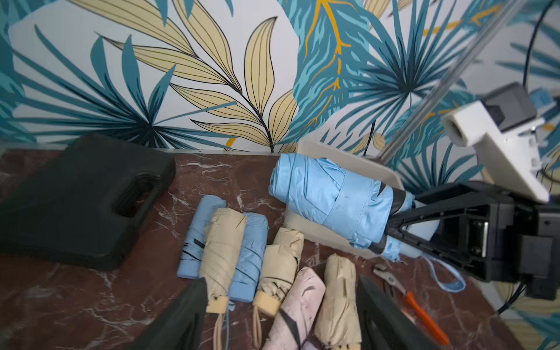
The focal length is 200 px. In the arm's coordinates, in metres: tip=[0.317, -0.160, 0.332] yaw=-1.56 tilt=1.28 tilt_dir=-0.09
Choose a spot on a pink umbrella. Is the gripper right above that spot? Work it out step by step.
Pink umbrella: pixel (299, 302)
Where the gripper would land: below the picture
Gap right in the picture ~ 0.133 m
Gap up in the picture ~ 0.067 m
Picture right, in the arm's axes = (cos(yaw), sin(yaw)) = (cos(-1.56), sin(-1.56)) = (0.011, -1.000)
Picture up, in the arm's axes = (-sin(yaw), cos(yaw)) = (1.000, 0.011)
Move = gap right * picture right + gap up * picture up = 0.133 * (0.011, -1.000) + 0.067 * (1.000, 0.011) = (0.068, -0.132) m
New position = tip + move = (0.317, -0.160) + (0.068, -0.132) = (0.385, -0.292) m
Distance to move = sqrt(0.068**2 + (-0.132)**2) = 0.148 m
Lined up (within 0.02 m)? 0.148 >= 0.02, so no
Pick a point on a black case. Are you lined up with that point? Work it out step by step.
Black case: pixel (76, 206)
Where the gripper would land: below the picture
Gap right in the picture ~ -0.265 m
Gap up in the picture ~ 0.165 m
Picture right, in the arm's axes = (cos(yaw), sin(yaw)) = (cos(-1.56), sin(-1.56)) = (0.011, -1.000)
Picture up, in the arm's axes = (-sin(yaw), cos(yaw)) = (1.000, 0.011)
Move = gap right * picture right + gap up * picture up = -0.265 * (0.011, -1.000) + 0.165 * (1.000, 0.011) = (0.162, 0.267) m
New position = tip + move = (0.317, -0.160) + (0.162, 0.267) = (0.479, 0.107) m
Distance to move = sqrt(0.162**2 + 0.267**2) = 0.312 m
Lined up (within 0.02 m)? 0.312 >= 0.02, so no
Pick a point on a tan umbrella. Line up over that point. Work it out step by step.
Tan umbrella: pixel (224, 242)
Where the gripper would land: below the picture
Gap right in the picture ~ -0.018 m
Gap up in the picture ~ 0.141 m
Picture right, in the arm's axes = (cos(yaw), sin(yaw)) = (cos(-1.56), sin(-1.56)) = (0.011, -1.000)
Picture up, in the arm's axes = (-sin(yaw), cos(yaw)) = (1.000, 0.011)
Move = gap right * picture right + gap up * picture up = -0.018 * (0.011, -1.000) + 0.141 * (1.000, 0.011) = (0.141, 0.020) m
New position = tip + move = (0.317, -0.160) + (0.141, 0.020) = (0.458, -0.140) m
Distance to move = sqrt(0.141**2 + 0.020**2) = 0.142 m
Lined up already (within 0.02 m)? 0.142 >= 0.02, so no
